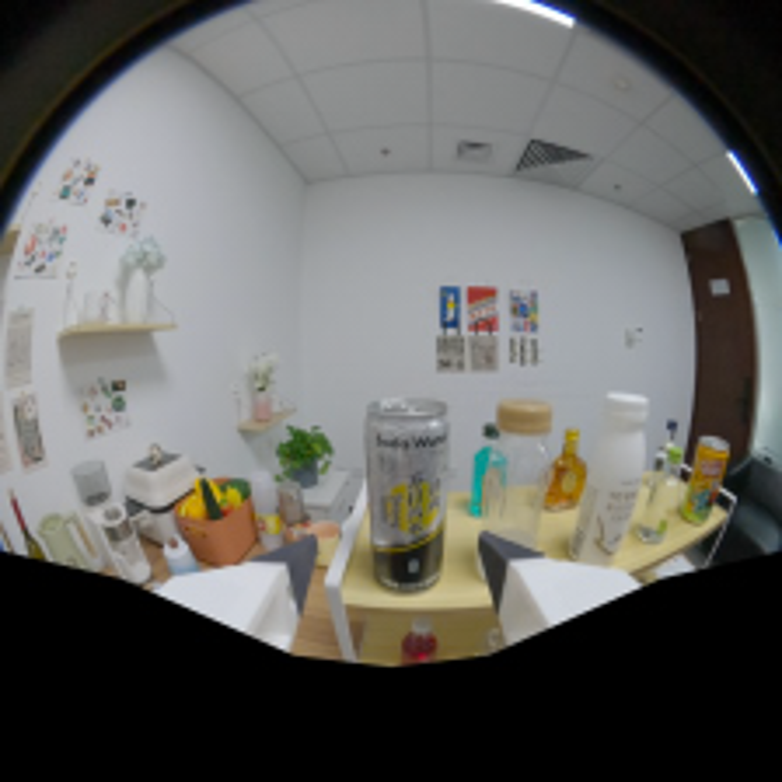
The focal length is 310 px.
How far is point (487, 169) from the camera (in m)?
1.651
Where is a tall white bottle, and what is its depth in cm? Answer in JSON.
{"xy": [619, 459], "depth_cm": 17.4}
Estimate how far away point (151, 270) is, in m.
0.601
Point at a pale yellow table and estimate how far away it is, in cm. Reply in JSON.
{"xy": [459, 602], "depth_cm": 18.2}
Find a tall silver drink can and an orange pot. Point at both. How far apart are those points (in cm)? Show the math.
Tall silver drink can: at (406, 493), depth ≈ 17.8 cm
Orange pot: at (218, 521), depth ≈ 55.1 cm
Difference in the image plane ≈ 45.0 cm
Depth difference = 55.1 - 17.8 = 37.3 cm
Distance = √(difference in the image plane² + depth difference²) = √(45.0² + 37.3²) = 58.4 cm
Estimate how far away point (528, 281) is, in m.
1.818
